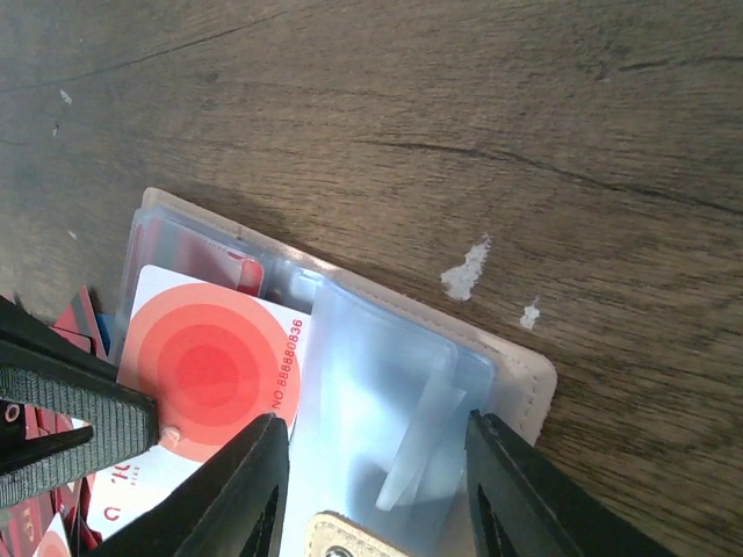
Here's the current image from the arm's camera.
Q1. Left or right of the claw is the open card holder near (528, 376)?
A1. right

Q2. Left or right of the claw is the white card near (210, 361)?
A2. left

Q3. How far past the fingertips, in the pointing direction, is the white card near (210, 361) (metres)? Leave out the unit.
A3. 0.03

